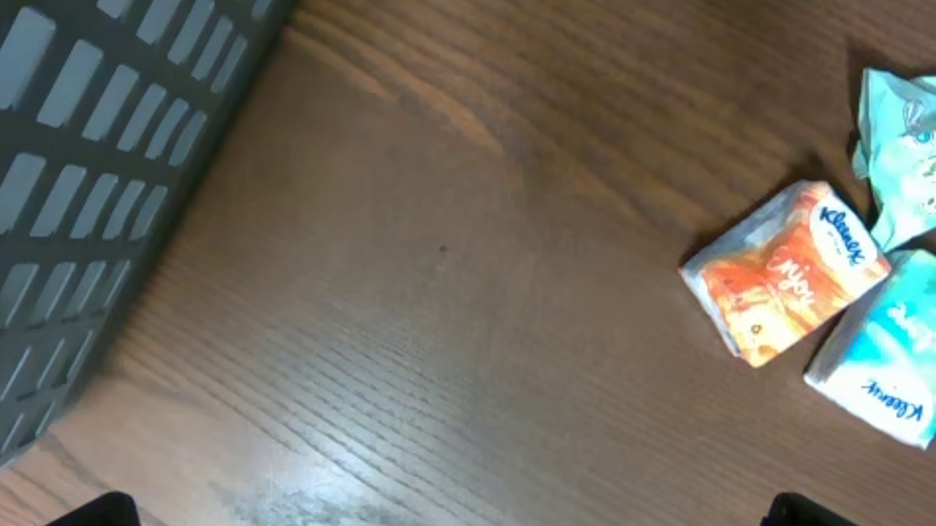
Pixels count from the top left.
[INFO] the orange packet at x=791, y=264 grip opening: 0.075 meters
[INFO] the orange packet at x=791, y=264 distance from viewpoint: 0.271 meters
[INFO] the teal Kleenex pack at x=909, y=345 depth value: 0.272 meters
